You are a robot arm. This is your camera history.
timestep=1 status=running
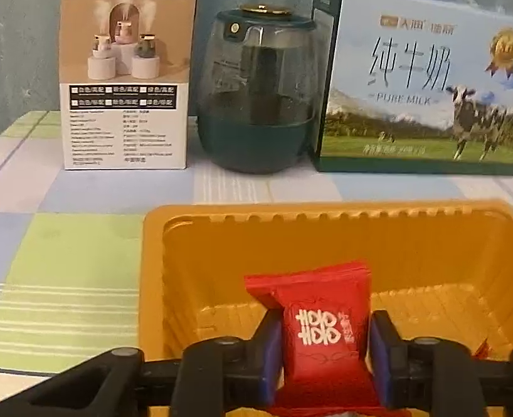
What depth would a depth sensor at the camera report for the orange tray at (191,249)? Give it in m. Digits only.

0.301

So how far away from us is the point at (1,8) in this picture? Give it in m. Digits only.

0.586

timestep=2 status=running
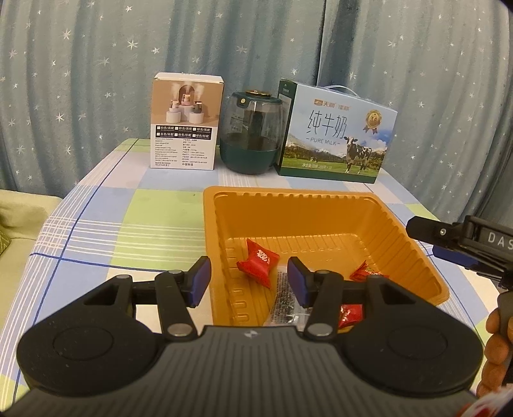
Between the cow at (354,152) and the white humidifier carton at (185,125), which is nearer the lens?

white humidifier carton

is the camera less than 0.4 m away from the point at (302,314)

yes

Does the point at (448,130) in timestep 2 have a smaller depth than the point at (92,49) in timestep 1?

no

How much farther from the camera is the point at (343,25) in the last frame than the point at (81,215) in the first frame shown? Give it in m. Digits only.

0.092

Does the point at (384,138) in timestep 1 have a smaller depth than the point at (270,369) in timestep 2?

no

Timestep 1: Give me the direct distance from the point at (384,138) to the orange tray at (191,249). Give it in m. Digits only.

0.290

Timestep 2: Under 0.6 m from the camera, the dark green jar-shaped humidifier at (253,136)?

yes

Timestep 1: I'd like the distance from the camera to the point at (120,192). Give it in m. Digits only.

0.445

